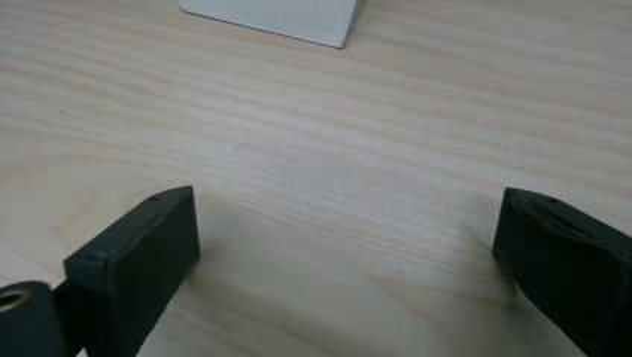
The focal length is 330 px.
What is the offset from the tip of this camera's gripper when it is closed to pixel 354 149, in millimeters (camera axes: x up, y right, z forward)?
(17, 5, 5)

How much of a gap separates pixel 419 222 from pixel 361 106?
50mm

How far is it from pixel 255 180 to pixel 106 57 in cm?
9.4

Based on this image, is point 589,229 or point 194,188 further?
point 194,188

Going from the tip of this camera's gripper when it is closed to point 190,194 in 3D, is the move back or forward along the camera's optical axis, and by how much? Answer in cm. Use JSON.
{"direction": "back", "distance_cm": 3.3}

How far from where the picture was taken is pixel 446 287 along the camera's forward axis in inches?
3.74

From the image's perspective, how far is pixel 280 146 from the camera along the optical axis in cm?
11.8

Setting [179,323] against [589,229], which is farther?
[179,323]

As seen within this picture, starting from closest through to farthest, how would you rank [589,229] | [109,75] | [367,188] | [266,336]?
[589,229] < [266,336] < [367,188] < [109,75]

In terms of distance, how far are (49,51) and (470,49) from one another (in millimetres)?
185

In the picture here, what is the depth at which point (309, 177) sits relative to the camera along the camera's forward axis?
0.368 feet

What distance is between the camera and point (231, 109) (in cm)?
12.6

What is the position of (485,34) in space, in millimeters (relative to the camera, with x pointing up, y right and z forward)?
(64, 76, 144)

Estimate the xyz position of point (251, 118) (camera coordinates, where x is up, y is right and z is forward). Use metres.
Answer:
(0.023, -0.025, 0.124)

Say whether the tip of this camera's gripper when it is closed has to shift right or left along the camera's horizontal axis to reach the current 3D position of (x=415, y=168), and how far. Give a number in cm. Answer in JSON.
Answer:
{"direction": "right", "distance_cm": 2.6}

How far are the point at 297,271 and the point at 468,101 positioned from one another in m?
0.092

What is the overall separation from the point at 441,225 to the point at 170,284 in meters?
0.080

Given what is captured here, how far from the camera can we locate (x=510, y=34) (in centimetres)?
14.4

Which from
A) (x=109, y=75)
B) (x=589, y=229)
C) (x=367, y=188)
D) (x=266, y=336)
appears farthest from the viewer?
(x=109, y=75)

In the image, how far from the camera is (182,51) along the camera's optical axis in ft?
0.465

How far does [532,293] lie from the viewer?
0.073 meters

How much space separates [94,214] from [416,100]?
0.123 m

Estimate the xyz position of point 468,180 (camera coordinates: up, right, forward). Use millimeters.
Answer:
(-1, 53, 111)

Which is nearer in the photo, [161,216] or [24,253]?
[161,216]

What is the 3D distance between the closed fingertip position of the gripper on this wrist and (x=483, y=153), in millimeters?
54

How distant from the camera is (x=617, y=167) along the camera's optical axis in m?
0.112

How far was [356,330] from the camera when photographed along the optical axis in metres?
0.090
